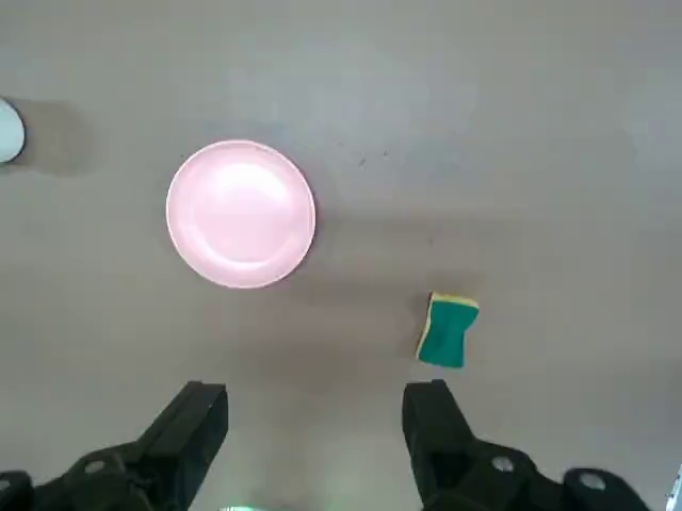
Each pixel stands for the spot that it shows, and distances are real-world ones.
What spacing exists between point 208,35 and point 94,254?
0.341 metres

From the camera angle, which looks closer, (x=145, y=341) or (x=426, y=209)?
(x=426, y=209)

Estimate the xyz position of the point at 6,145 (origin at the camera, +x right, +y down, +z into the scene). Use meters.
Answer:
(-0.426, -0.145, 0.516)

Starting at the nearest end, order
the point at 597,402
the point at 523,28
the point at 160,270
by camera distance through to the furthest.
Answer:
1. the point at 523,28
2. the point at 160,270
3. the point at 597,402

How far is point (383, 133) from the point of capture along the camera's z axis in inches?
21.58

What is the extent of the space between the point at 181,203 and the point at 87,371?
0.315 m

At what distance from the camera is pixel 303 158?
1.823ft

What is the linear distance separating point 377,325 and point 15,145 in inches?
21.39

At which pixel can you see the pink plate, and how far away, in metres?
(241, 213), 0.570 metres

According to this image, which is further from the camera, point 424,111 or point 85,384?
point 85,384

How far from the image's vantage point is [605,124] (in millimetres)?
547

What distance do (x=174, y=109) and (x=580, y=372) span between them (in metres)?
0.709

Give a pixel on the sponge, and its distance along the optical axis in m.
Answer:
[448,332], 0.591 m

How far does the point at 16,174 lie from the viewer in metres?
0.556

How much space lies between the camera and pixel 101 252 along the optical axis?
23.08 inches

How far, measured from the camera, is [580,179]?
56.5 cm

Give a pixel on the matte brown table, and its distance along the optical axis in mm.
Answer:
(480, 129), 547 mm

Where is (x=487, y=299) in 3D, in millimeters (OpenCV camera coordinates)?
(212, 59, 609)

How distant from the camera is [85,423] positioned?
65.8cm

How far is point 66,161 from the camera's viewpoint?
0.553 metres
